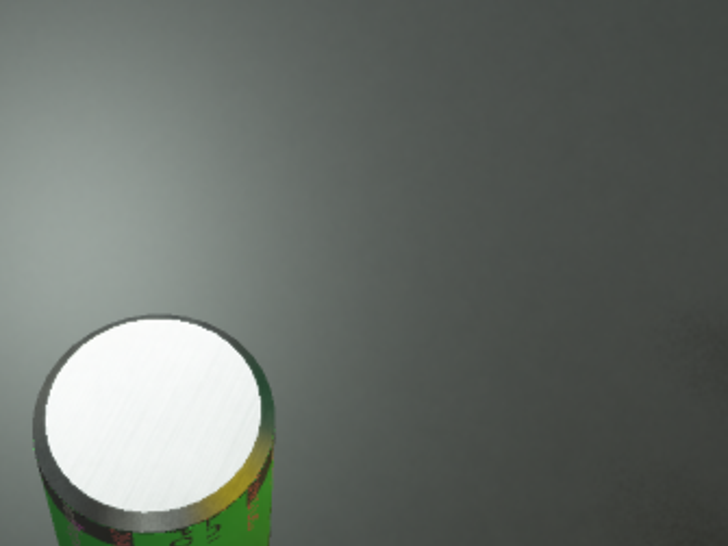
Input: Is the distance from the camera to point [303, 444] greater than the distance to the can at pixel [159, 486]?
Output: yes
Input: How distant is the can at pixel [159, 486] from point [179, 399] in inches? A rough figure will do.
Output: 1 inch
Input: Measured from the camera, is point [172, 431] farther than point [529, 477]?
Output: no
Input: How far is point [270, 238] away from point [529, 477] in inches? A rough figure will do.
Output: 5 inches
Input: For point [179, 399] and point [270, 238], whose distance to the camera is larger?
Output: point [270, 238]
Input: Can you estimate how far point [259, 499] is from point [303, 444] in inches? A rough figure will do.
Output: 5 inches
